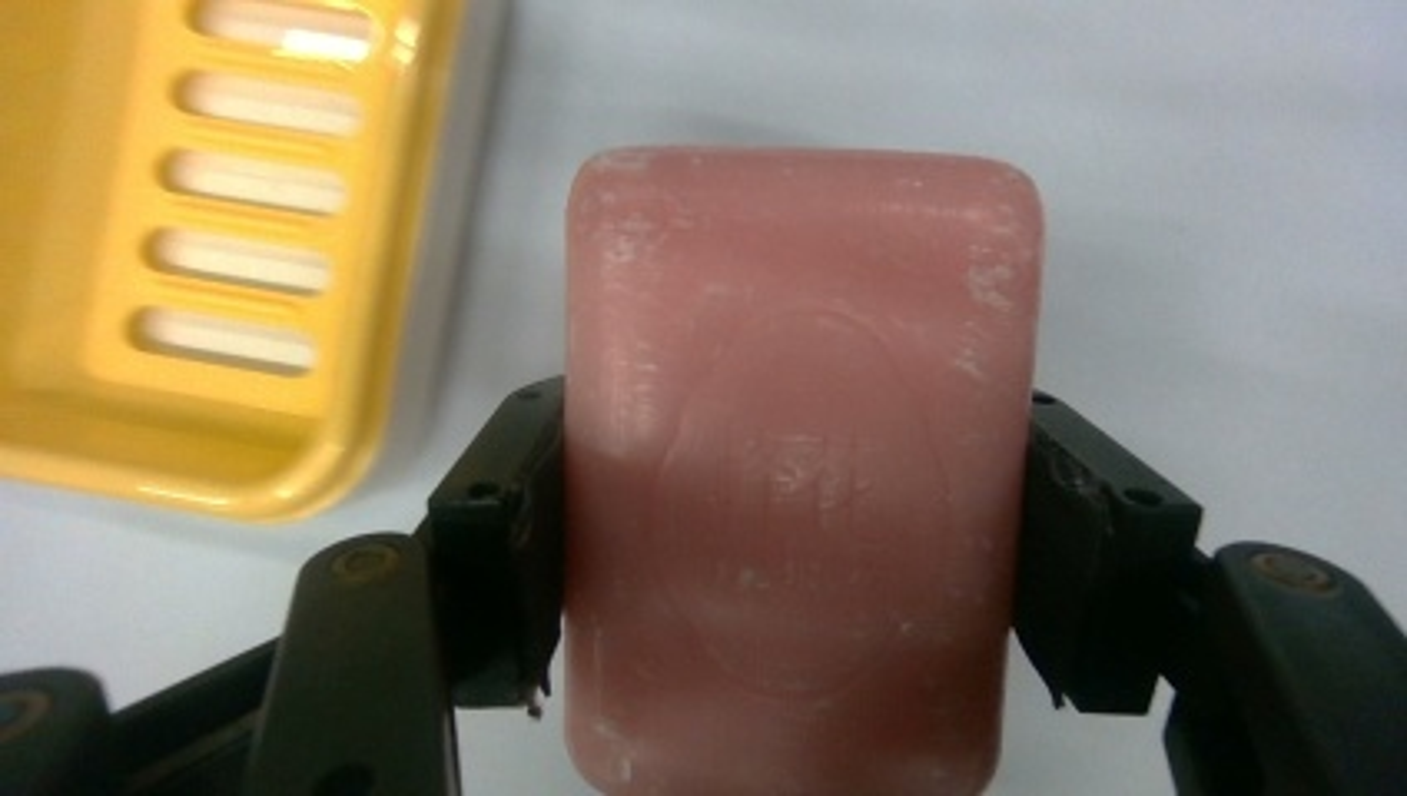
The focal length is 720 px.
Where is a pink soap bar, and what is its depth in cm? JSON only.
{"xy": [804, 416], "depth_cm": 6.7}
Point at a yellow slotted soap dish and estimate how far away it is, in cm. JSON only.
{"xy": [200, 250], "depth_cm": 15.5}
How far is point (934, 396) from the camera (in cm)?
6.8
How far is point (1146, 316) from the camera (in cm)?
16.1
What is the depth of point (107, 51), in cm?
15.2
